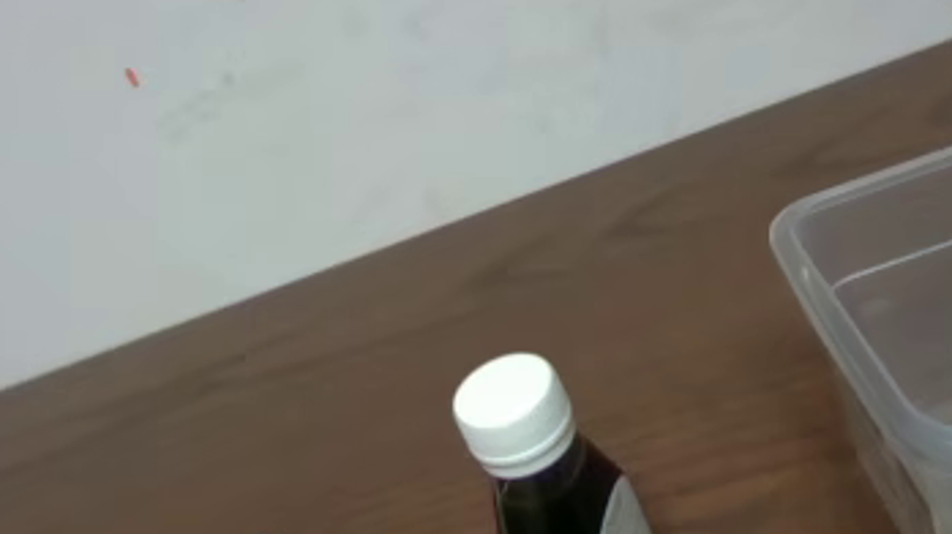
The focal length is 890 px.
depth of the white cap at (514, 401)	237mm
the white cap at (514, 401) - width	29mm
